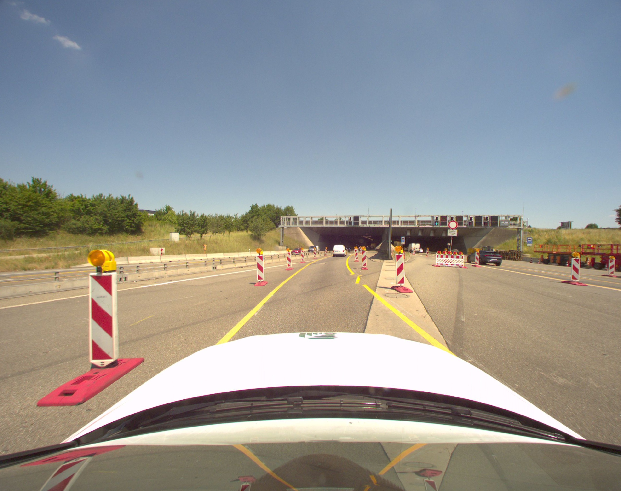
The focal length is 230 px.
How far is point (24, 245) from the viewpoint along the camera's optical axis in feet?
96.2

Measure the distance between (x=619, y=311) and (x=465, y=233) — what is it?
73804mm

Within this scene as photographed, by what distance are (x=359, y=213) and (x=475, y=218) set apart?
2439 cm

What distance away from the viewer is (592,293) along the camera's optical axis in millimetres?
8821

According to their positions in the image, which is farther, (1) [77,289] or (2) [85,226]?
(2) [85,226]

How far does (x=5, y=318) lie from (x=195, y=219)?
38225mm

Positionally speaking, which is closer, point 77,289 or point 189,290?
point 189,290

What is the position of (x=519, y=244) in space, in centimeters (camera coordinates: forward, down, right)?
(4826, 0, 4254)

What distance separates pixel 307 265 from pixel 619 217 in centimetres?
8254

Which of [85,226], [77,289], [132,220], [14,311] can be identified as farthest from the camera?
[132,220]

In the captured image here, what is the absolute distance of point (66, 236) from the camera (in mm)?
35230

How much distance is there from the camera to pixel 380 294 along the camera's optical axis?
7336mm

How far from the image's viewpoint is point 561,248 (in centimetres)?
3446

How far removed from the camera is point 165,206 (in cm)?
6629

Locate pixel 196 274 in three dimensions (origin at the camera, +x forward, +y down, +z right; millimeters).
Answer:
(14164, 1853, -7239)

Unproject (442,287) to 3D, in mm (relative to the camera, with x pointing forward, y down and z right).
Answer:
(8909, 1623, 4876)

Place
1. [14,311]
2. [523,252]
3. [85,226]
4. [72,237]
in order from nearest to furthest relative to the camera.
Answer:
[14,311]
[72,237]
[85,226]
[523,252]

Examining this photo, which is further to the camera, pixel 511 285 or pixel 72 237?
pixel 72 237

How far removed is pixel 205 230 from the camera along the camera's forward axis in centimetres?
4401

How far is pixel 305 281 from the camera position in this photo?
34.5 feet

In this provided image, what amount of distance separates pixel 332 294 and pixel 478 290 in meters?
5.45

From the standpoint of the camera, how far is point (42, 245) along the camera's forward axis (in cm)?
3090

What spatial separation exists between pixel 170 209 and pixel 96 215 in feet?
90.5
